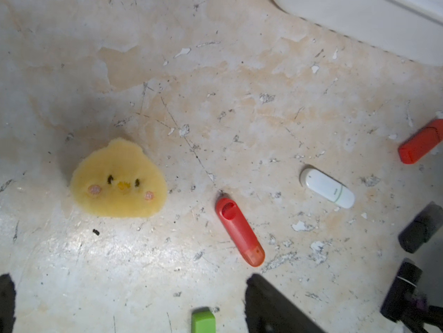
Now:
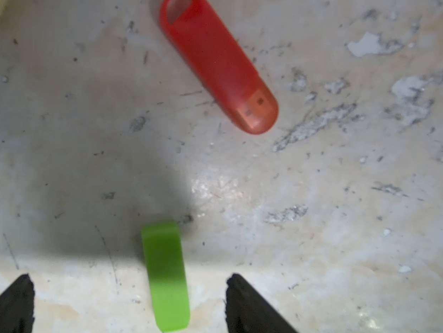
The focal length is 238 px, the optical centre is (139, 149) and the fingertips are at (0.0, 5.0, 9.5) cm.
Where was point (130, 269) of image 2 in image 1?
out of view
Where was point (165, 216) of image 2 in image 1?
[205, 308]
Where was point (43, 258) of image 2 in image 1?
out of view
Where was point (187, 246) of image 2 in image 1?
[215, 326]
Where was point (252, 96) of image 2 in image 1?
[254, 249]
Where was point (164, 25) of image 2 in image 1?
[218, 212]
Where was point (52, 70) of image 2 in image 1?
[162, 226]
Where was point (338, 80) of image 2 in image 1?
[288, 240]
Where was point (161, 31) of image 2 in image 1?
[215, 213]
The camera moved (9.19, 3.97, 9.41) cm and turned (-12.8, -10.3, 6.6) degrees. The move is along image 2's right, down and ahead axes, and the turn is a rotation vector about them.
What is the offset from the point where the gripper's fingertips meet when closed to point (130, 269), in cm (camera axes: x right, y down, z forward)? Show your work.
In image 1: out of view, so can't triangulate
Depth ≈ 12.2 cm
Right of the camera ≈ -0.4 cm
Down from the camera ≈ 5.7 cm
From the fingertips = (right, down, depth) - fingertips = (-0.4, 5.7, 12.2) - (0.0, 5.0, 9.5) = (-0.4, 0.7, 2.7) cm
Would closing now pinch that exact spot? no
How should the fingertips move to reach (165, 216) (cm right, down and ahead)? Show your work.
In image 1: (205, 308)
Lens distortion: small
With the camera's turn undone = (205, 308) rotated by (12.8, 10.3, -6.6) degrees = (258, 238)
Disparity in x = 258 - 165 = 93 px
Pixels from centre = 258 - 139 = 119 px
Depth = (focal length · move right - pixels from centre · move ahead) / disparity = (238 · 9.19 - 119 · 9.41) / 93 = (2187.22 - 1119.79) / 93 = 1067.43 / 93 = 11.5 cm
Right of the camera ≈ 1.3 cm
Down from the camera ≈ 3.0 cm
From the fingertips = (right, down, depth) - fingertips = (1.3, 3.0, 11.5) - (0.0, 5.0, 9.5) = (1.3, -2.0, 2.0) cm
Would closing now pinch that exact spot? no
